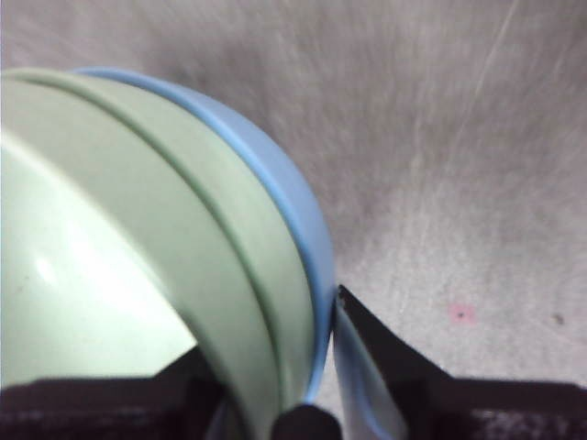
Roughly how far is the spot at pixel (x=472, y=248) from the spot at pixel (x=479, y=233) in the actual scene?
Answer: 0.7 cm
Which is the more distant of the spot at pixel (x=198, y=163) and the spot at pixel (x=550, y=325)?
A. the spot at pixel (x=198, y=163)
B. the spot at pixel (x=550, y=325)
Answer: B. the spot at pixel (x=550, y=325)
Is the spot at pixel (x=176, y=128) nearer the camera than the spot at pixel (x=479, y=233), or is it the reverse?
A. the spot at pixel (x=479, y=233)
B. the spot at pixel (x=176, y=128)
Answer: B. the spot at pixel (x=176, y=128)
distance camera the spot at pixel (x=239, y=203)
A. 4.4 cm
B. 9.3 cm
C. 19.6 cm
D. 41.1 cm
Answer: B. 9.3 cm
